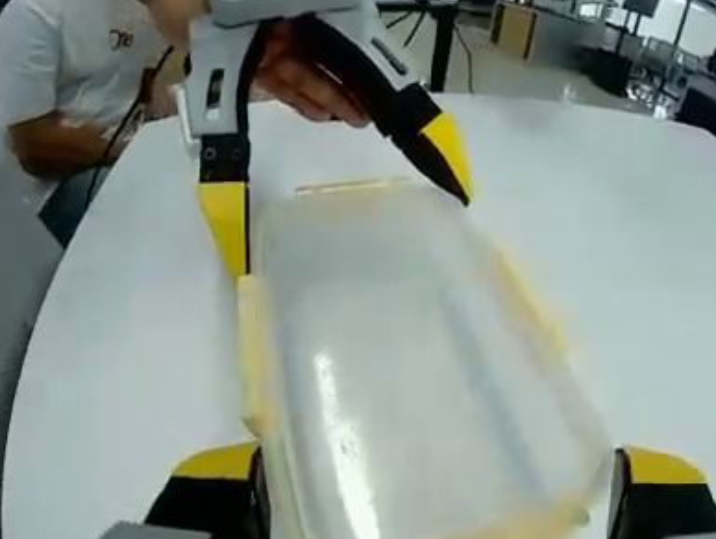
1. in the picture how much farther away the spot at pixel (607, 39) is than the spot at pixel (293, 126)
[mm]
3147
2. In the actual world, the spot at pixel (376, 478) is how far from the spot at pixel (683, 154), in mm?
692
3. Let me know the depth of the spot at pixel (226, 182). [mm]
157
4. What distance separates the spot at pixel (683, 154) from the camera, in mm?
470
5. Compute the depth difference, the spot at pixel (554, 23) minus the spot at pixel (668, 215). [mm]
3158
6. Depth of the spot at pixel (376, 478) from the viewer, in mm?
143
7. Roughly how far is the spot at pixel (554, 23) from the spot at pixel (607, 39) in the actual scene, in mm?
890
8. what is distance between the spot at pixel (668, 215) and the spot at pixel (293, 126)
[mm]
448
